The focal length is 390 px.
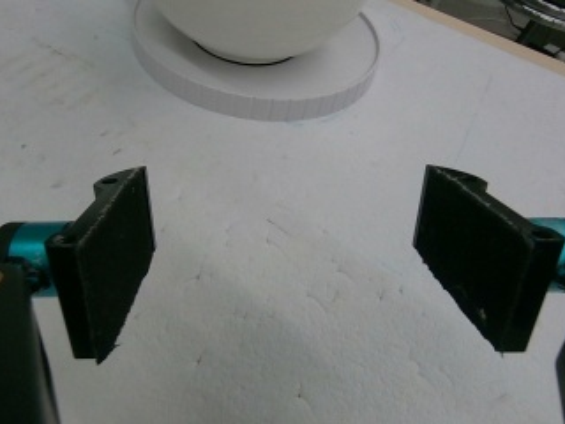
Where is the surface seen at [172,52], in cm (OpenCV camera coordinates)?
(-6.5, -9.4, 22.0)

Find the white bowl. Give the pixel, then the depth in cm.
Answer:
[260, 22], 18.5 cm

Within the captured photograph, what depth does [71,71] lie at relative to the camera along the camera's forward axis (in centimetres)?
21.4

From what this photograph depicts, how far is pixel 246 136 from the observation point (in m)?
0.208

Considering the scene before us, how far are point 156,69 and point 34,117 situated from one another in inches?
2.79

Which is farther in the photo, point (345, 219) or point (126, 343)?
point (345, 219)

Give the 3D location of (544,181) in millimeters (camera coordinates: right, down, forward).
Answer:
(150, -18, 231)

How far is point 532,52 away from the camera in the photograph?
1.218 ft

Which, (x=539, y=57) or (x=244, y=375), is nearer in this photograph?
(x=244, y=375)

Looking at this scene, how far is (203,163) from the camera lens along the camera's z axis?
0.191 meters

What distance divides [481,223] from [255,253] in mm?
97

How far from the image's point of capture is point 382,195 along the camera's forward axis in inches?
7.91

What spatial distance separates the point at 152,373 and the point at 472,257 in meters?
0.107

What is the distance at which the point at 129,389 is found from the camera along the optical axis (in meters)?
0.126

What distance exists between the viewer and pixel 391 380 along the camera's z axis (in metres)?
0.145

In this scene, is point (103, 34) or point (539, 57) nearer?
point (103, 34)

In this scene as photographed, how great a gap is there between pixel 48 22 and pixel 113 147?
0.127 m

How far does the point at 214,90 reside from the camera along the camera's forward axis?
0.686 ft
